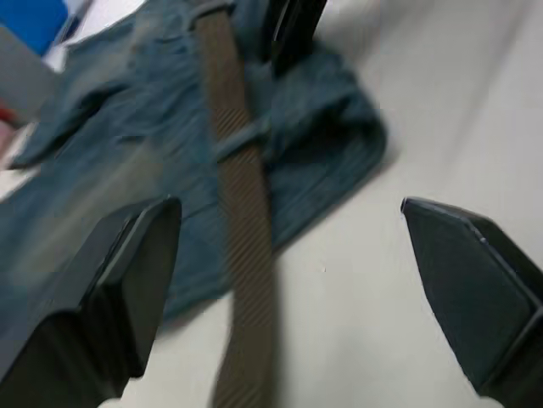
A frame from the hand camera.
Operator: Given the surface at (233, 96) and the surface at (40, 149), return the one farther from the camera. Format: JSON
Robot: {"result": "surface at (40, 149)"}
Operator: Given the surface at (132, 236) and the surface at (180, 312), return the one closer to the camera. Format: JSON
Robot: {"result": "surface at (132, 236)"}
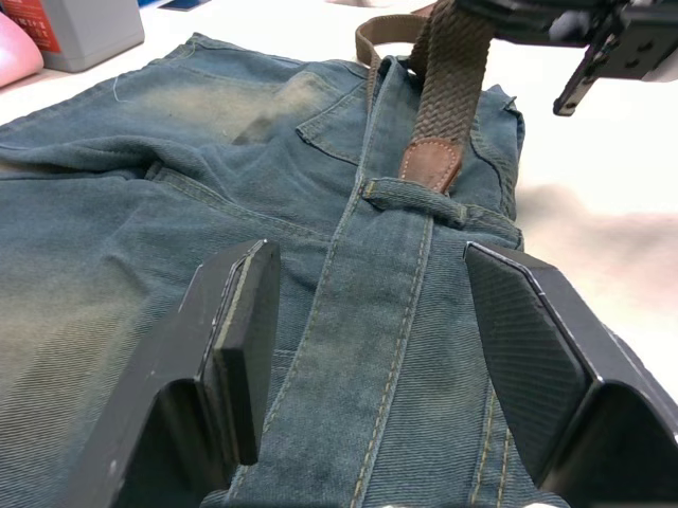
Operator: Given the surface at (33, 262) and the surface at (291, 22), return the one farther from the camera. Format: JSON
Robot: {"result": "surface at (291, 22)"}
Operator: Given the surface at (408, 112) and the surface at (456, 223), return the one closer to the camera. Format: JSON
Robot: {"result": "surface at (456, 223)"}
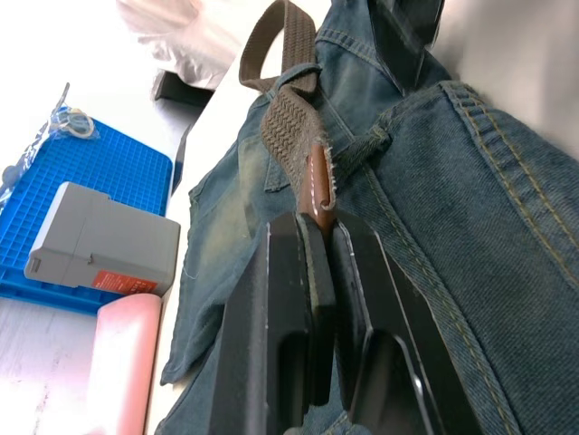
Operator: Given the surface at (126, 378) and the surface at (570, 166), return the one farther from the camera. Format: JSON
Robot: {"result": "surface at (126, 378)"}
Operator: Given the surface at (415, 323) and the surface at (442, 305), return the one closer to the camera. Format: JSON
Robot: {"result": "surface at (415, 323)"}
